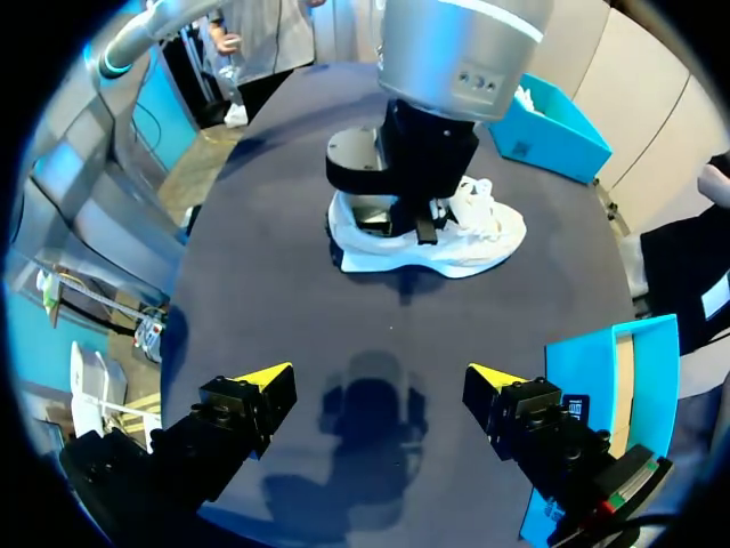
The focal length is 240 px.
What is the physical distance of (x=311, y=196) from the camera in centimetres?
38.8

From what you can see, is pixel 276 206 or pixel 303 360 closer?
pixel 303 360

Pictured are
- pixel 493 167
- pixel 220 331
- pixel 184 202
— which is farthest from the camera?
pixel 184 202

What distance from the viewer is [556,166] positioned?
421 millimetres

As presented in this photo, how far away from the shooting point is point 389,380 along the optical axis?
0.948 feet

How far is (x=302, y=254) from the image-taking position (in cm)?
34.9

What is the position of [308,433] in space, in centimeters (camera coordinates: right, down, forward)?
(-9.6, 20.1, 26.0)

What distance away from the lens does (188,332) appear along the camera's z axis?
0.297m

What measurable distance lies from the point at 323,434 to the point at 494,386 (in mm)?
271

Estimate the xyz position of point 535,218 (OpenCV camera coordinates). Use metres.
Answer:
(0.299, -0.120, 0.386)

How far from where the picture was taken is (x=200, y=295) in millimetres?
321

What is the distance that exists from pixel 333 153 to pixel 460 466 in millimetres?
393

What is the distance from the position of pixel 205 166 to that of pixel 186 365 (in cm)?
205.9

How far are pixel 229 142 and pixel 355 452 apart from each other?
2416 mm

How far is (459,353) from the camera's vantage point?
0.302m

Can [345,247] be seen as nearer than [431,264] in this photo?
Yes

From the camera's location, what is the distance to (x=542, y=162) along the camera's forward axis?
1.396 feet

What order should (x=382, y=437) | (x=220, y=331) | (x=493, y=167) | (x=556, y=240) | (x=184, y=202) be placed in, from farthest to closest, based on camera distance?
(x=184, y=202)
(x=493, y=167)
(x=556, y=240)
(x=220, y=331)
(x=382, y=437)

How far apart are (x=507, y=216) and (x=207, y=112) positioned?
116.83 inches

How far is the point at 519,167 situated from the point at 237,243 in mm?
598

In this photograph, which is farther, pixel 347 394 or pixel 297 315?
pixel 297 315

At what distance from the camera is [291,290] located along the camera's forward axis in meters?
0.329

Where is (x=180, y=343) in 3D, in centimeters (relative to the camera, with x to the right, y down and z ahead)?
(-33.8, 10.5, 29.0)
